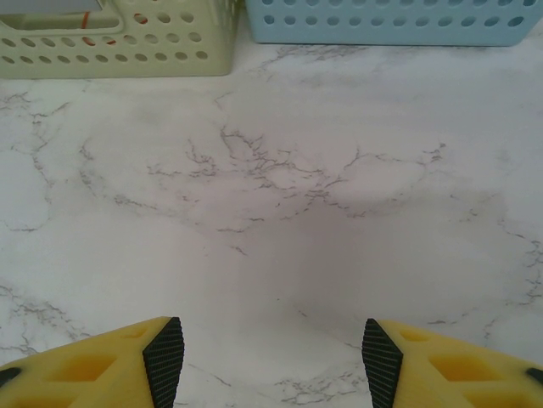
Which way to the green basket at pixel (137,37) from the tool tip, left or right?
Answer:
Should be left.
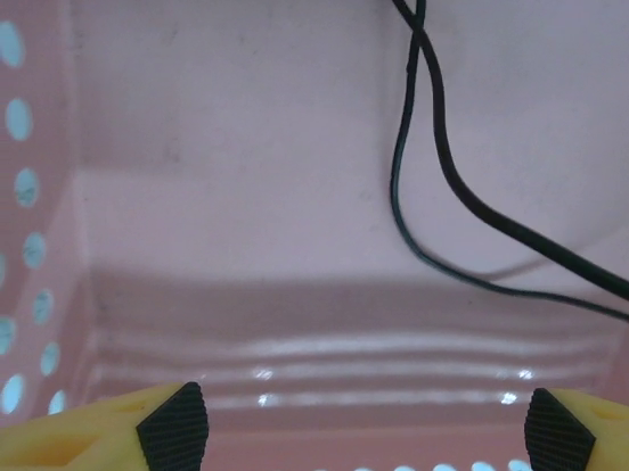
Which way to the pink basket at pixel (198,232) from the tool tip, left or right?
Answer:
Should be left.
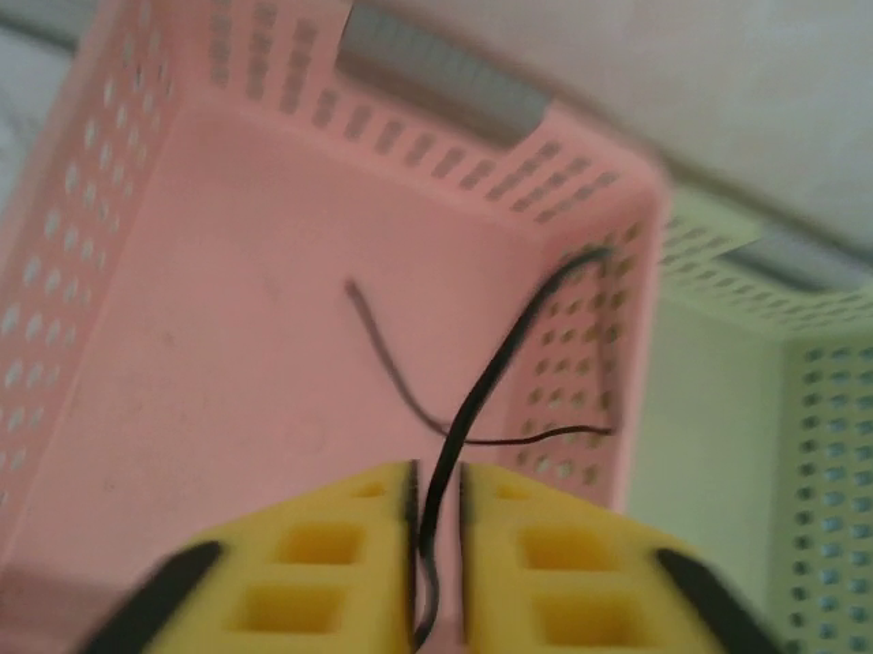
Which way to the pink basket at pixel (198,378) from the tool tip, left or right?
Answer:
Should be left.
